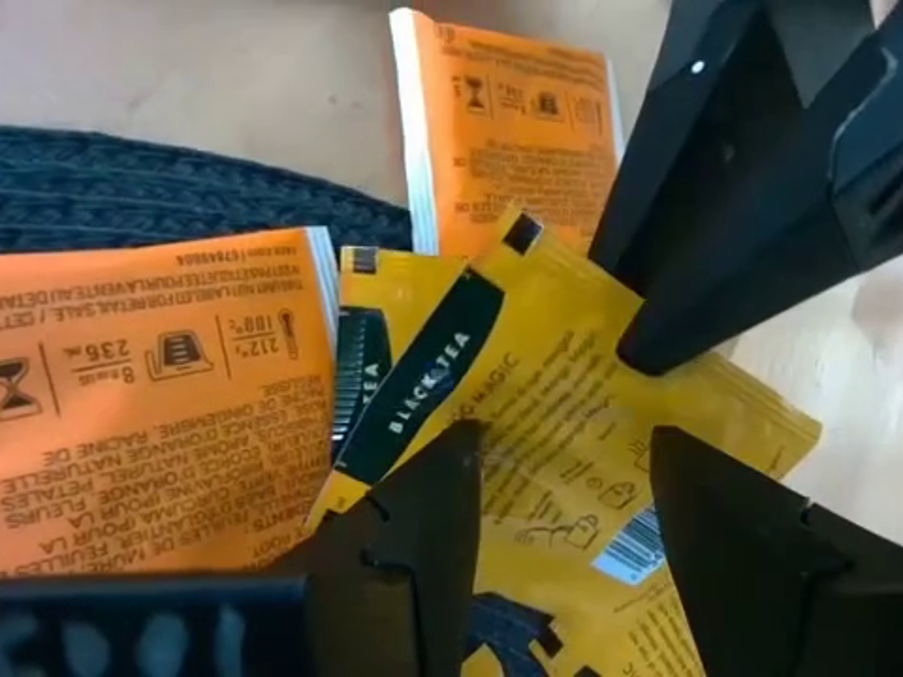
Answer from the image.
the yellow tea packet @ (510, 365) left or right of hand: left
